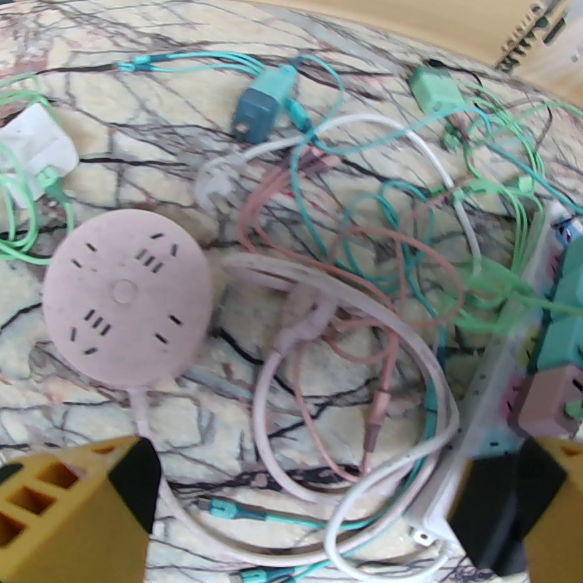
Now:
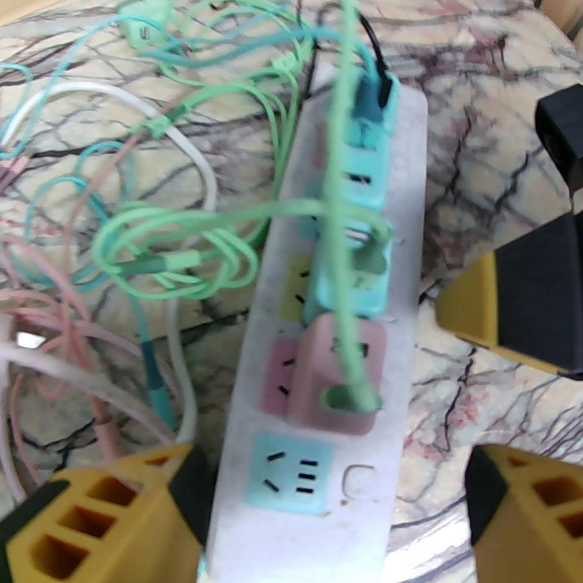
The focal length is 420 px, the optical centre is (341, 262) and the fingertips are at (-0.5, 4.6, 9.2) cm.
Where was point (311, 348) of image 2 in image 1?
[559, 381]
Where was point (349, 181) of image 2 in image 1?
out of view
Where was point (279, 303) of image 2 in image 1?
[518, 352]
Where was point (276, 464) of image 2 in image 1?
[493, 449]
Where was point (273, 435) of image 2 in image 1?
[497, 431]
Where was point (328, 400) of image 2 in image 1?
[569, 410]
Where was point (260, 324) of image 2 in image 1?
[507, 360]
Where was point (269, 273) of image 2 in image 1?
[517, 332]
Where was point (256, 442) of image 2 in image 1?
[488, 432]
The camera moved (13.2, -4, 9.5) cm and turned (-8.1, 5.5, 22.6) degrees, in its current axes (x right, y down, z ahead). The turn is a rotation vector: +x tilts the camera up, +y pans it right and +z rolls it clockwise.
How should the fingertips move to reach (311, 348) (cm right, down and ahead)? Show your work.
In image 1: (559, 381)
Lens distortion: too large to triangulate
Depth by eye ~ 14.9 cm
Right of the camera = (x - centre x) * depth / focal length = (311 - 341) * 14.9 / 420 = -1.1 cm
Down from the camera = (y - centre y) * depth / focal length = (348 - 262) * 14.9 / 420 = 3.1 cm
From the fingertips = (right, down, depth) - fingertips = (-1.1, 3.1, 14.9) - (-0.5, 4.6, 9.2) = (-0.6, -1.5, 5.7) cm
Between the fingers? no
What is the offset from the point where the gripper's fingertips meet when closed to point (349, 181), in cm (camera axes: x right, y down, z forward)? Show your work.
In image 1: out of view, so can't triangulate
Depth by eye ~ 16.6 cm
Right of the camera = (x - centre x) * depth / focal length = (349 - 341) * 16.6 / 420 = 0.3 cm
Down from the camera = (y - centre y) * depth / focal length = (181 - 262) * 16.6 / 420 = -3.2 cm
From the fingertips = (right, down, depth) - fingertips = (0.3, -3.2, 16.6) - (-0.5, 4.6, 9.2) = (0.8, -7.8, 7.4) cm
Between the fingers? no
